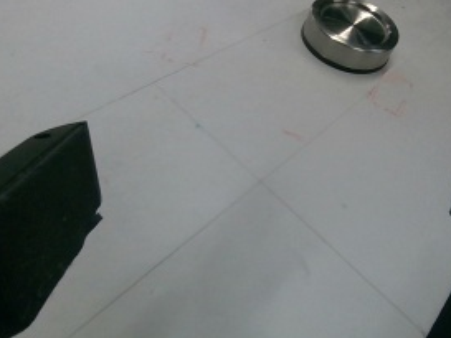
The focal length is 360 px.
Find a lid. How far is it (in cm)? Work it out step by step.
Position in the image: (349, 32)
Edge pixels: (308, 13), (391, 54)
Apparent size = sqrt((391 - 308)^2 + (54 - 13)^2) = 93 px
Actual size ≈ 6.8 cm
Distance from the camera = focal length * actual size / apparent size = 360 * 6.8 / 93 = 26.3 cm
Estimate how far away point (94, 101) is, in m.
0.202
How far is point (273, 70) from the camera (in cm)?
25.0
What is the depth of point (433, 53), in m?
0.306
